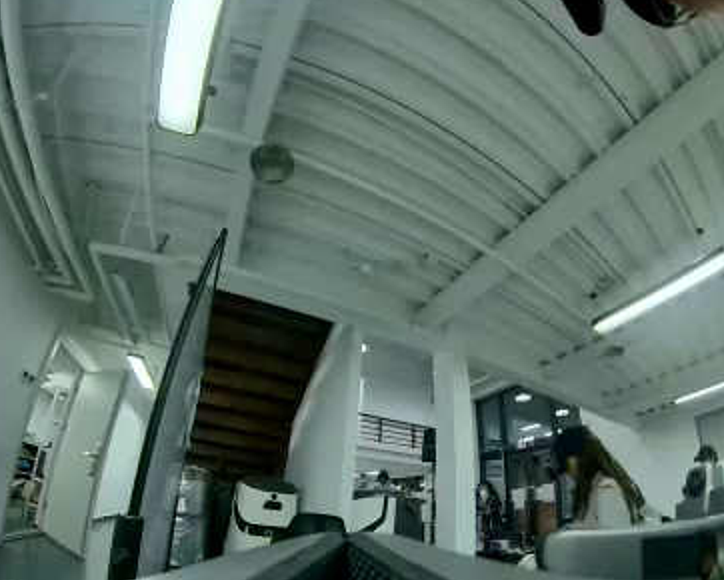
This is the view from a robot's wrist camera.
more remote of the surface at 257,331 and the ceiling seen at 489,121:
the surface at 257,331
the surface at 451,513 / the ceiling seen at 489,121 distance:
2.57 metres
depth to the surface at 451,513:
1.84 metres
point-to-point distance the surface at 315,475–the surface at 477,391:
2.81 metres
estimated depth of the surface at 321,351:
2.92 metres
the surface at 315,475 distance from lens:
2.14 metres
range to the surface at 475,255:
2.32 metres
